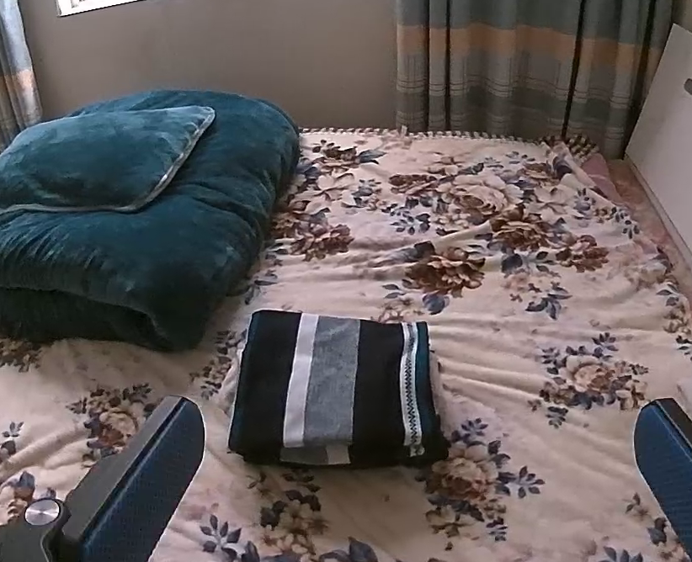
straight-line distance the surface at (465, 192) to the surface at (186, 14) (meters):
1.24
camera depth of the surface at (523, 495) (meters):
0.71
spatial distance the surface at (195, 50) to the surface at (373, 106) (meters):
0.72
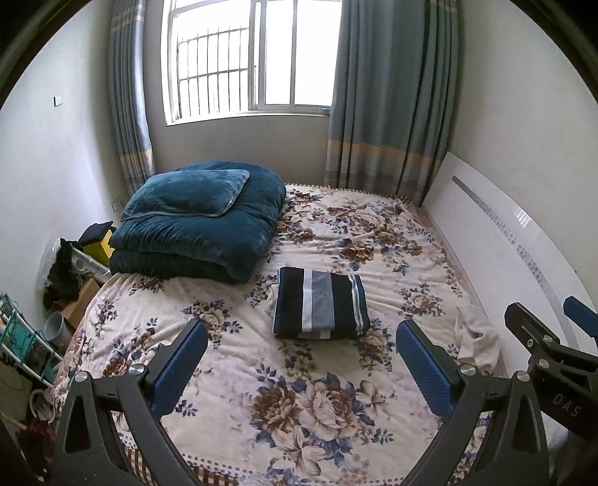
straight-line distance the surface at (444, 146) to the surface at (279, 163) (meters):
1.32
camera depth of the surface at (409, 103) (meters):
1.19
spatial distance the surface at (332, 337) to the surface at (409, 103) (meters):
1.55
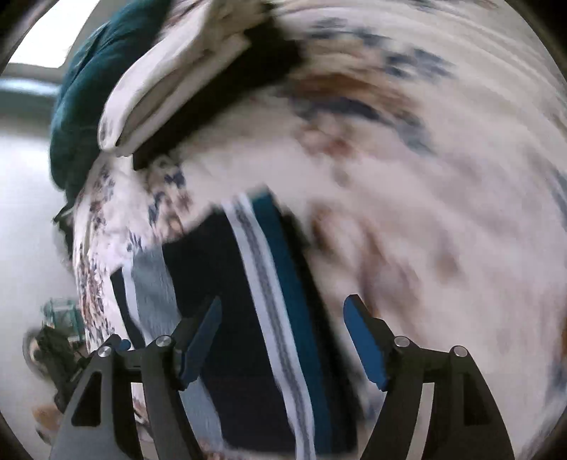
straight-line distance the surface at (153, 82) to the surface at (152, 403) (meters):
0.27
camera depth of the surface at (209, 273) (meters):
0.16
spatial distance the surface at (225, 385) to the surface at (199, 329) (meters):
0.10
